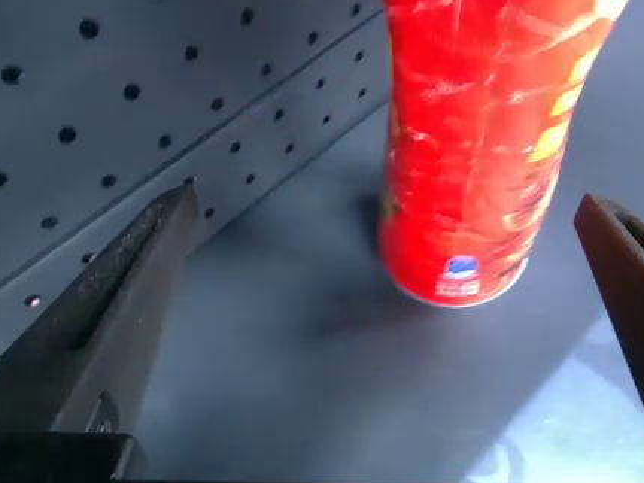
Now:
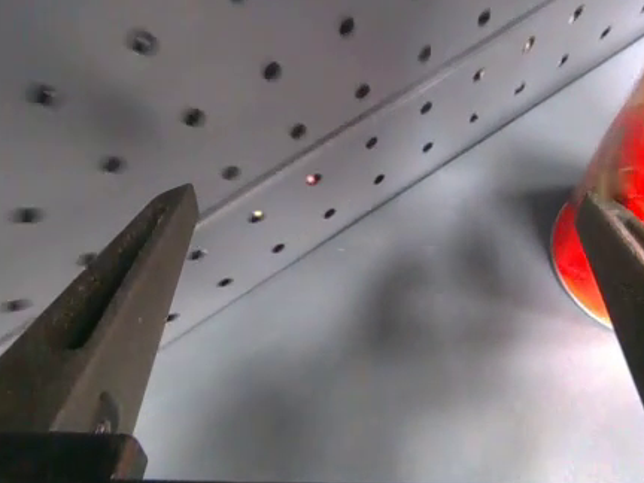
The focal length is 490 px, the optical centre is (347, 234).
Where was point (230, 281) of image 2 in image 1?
hidden
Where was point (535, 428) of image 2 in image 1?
[378, 377]
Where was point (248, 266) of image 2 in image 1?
hidden
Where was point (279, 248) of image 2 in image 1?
hidden
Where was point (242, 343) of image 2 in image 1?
hidden
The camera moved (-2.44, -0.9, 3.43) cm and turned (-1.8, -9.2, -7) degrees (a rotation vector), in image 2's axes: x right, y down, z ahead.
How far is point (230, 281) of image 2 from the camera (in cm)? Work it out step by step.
Match in image 1: hidden, so can't triangulate
Depth ≈ 18.5 cm
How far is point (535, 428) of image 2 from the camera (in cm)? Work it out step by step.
Match in image 1: (378, 377)
Lens distortion: small
Without the rotation = (378, 377) rotated by (1.8, 9.2, 7) degrees = (441, 371)
Shift in x = 441 - 535 = -94 px
Pixels from centre = 441 - 347 = 94 px
Depth = (focal length * move right - pixels from centre * move ahead) / shift = (490 * (-2.44) - 94 * 3.43) / (-94) = (-1195.6 - 322.42) / (-94) = -1518.02 / (-94) = 16.1 cm
